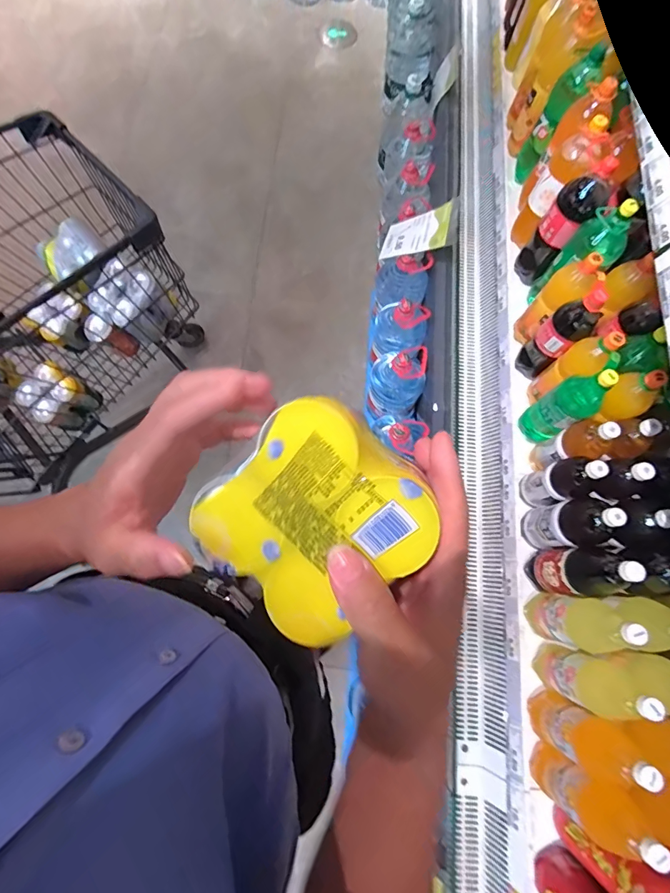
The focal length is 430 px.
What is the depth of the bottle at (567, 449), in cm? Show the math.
Edges: (529, 453), (622, 434)
Physical span ≈ 19.2 cm
Span in the image = √((622 - 529)² + (453 - 434)²) = 95 px
Depth = focal length × physical span / span in the image = 430 × 19.2 / 95 = 86.9 cm
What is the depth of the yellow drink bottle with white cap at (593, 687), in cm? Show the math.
Edges: (534, 671), (669, 686)
Physical span ≈ 23.2 cm
Span in the image = √((669 - 534)² + (686 - 671)²) = 136 px
Depth = focal length × physical span / span in the image = 430 × 23.2 / 136 = 73.4 cm
